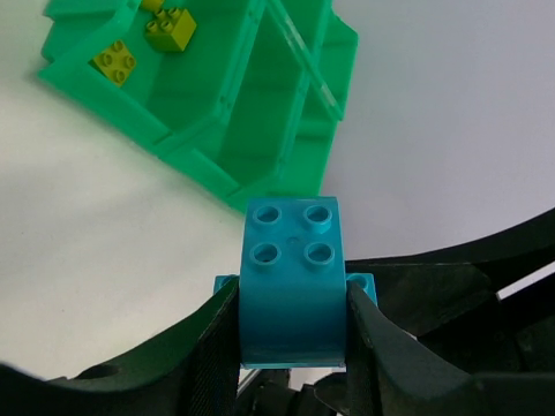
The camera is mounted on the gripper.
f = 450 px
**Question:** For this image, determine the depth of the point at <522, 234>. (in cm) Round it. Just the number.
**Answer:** 19

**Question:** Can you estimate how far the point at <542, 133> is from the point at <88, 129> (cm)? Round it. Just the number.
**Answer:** 60

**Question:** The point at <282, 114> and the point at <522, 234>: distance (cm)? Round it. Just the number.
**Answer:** 35

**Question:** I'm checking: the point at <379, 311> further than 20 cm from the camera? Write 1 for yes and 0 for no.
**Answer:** 0

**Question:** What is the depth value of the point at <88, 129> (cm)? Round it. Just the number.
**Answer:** 37

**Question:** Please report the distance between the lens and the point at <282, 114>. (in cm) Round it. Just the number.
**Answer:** 51

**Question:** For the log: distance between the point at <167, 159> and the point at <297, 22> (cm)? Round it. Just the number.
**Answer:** 25

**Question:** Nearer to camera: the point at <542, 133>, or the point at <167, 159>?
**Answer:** point at <167, 159>

